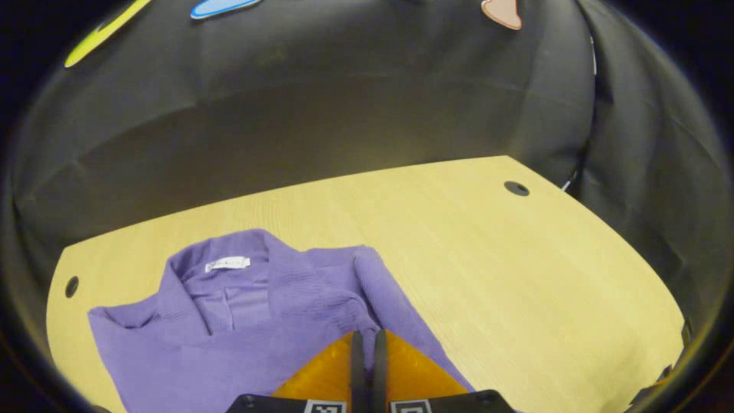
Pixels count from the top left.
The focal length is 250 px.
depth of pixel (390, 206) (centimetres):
34.6
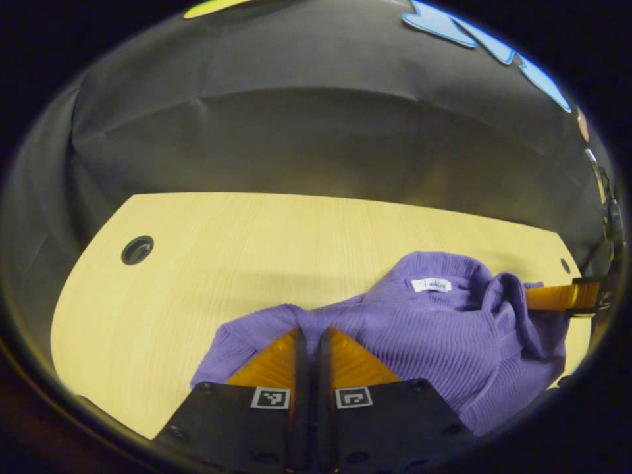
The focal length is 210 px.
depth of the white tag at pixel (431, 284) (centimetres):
20.0
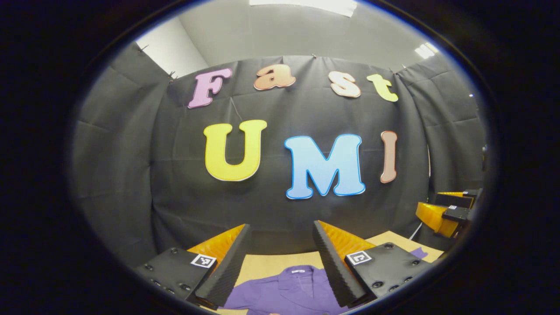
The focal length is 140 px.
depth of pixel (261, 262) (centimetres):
51.6
